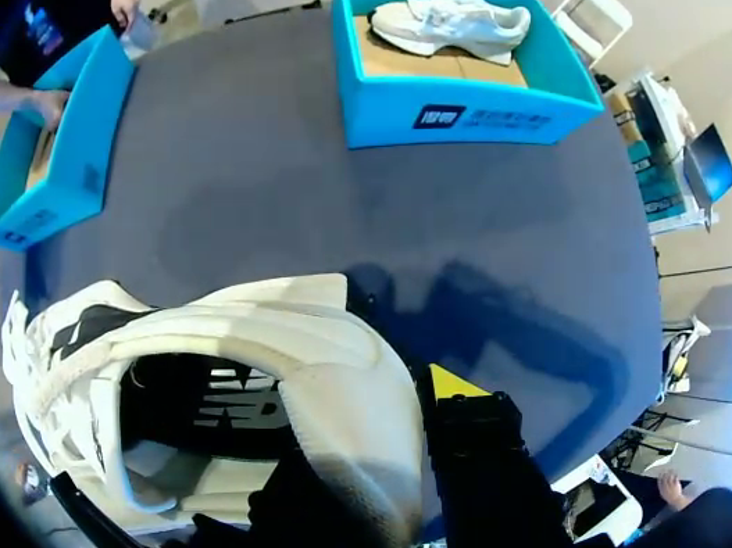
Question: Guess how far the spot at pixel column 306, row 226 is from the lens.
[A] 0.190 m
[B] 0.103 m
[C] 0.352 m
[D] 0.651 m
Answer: C

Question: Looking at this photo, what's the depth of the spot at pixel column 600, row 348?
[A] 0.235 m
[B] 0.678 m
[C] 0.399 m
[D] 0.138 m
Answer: C

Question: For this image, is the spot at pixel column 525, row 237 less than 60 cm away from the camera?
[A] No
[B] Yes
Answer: B

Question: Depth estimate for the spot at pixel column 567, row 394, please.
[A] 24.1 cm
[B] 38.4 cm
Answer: B

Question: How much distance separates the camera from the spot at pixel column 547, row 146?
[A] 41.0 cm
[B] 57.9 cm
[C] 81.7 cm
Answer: A

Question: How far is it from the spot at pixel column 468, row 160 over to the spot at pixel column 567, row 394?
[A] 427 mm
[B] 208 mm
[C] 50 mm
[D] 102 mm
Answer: A

